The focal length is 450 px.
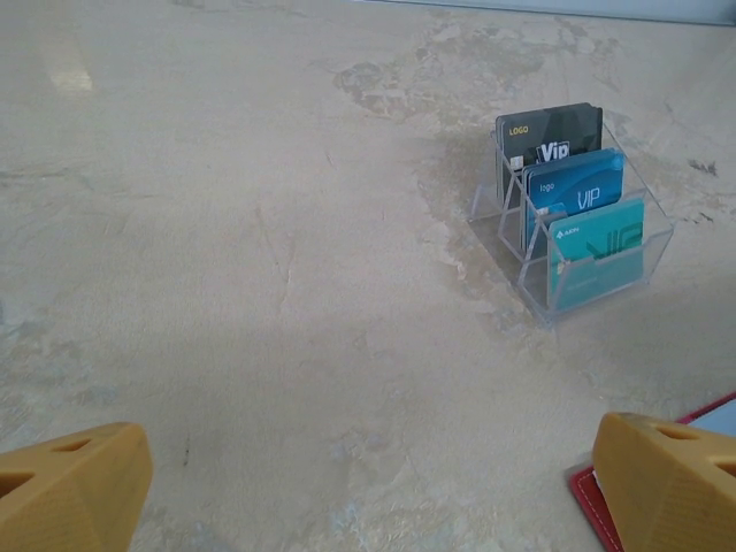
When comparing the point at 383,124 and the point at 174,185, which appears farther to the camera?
the point at 383,124

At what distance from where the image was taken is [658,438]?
77 mm

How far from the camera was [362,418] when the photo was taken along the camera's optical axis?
23.8 centimetres

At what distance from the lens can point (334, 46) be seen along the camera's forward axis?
1.416ft

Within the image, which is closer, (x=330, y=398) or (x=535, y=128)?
(x=330, y=398)

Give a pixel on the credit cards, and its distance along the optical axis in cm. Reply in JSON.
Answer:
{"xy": [575, 207], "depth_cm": 30.0}

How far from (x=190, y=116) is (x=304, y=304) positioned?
0.184 m

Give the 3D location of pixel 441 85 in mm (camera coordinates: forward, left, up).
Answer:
(425, -74, 178)

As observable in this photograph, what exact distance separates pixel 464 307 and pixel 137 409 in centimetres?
19.5

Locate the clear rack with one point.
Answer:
(644, 259)

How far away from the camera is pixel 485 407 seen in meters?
0.253

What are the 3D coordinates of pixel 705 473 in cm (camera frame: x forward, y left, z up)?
(6.6, -5.1, -3.0)

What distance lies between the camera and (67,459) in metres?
0.074

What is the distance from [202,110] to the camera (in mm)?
348

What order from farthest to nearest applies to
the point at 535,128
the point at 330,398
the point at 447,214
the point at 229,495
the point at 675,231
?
1. the point at 675,231
2. the point at 447,214
3. the point at 535,128
4. the point at 330,398
5. the point at 229,495

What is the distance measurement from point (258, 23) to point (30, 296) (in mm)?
327

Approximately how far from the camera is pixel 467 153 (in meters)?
0.376

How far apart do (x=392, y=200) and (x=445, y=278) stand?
0.239 ft

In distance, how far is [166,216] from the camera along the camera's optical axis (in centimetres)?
28.7
